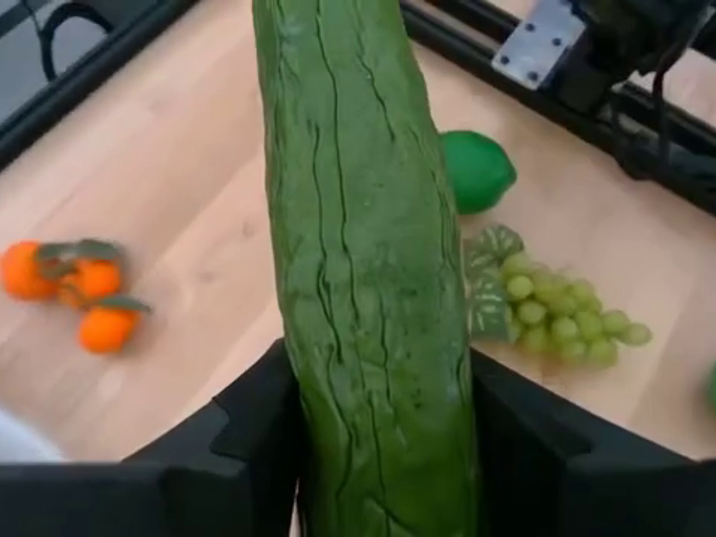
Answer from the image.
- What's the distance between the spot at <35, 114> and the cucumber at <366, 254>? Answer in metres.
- roughly 0.438 m
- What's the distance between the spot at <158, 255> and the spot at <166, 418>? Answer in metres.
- roughly 0.127 m
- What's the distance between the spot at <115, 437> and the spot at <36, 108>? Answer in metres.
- roughly 0.287 m
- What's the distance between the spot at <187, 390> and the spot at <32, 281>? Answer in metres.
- roughly 0.135 m
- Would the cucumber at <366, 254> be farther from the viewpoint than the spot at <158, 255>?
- no
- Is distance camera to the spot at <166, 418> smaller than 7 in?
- no
